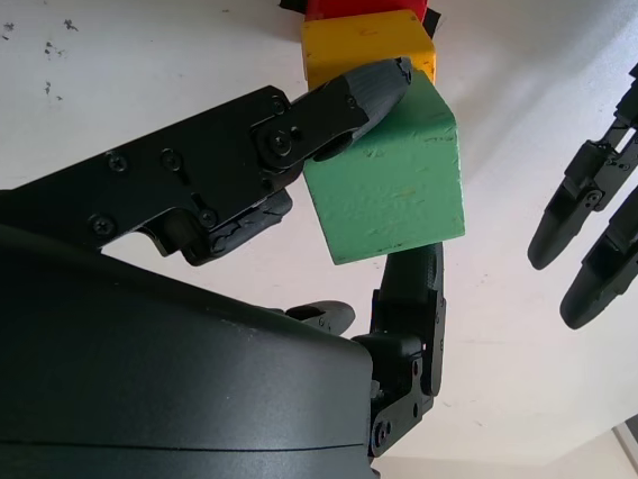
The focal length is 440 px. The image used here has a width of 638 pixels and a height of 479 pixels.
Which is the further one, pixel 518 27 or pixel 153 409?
pixel 518 27

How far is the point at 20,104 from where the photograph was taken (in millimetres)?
255

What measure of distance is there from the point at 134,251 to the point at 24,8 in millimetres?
164

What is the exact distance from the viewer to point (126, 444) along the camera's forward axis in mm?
54

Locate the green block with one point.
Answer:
[394,188]

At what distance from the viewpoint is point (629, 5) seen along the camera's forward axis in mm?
238

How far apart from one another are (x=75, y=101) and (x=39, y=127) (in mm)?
30

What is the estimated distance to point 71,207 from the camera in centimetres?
7.2

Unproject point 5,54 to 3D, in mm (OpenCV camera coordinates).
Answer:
(-166, -98, 238)

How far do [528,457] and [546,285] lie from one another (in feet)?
1.212

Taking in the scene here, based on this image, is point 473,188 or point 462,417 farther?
point 462,417

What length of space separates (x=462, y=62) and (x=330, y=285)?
0.630 feet

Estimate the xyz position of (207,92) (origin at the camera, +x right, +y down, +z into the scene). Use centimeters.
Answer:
(-6.4, -8.4, 25.5)

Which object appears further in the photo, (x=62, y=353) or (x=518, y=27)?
(x=518, y=27)

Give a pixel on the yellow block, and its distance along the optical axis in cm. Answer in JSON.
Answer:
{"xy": [359, 43], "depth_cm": 16.3}

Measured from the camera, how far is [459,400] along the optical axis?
49.7 cm

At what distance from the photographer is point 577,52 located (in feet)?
0.832

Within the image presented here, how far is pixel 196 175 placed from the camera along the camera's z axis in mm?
84

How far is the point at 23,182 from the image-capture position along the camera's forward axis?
0.944 ft
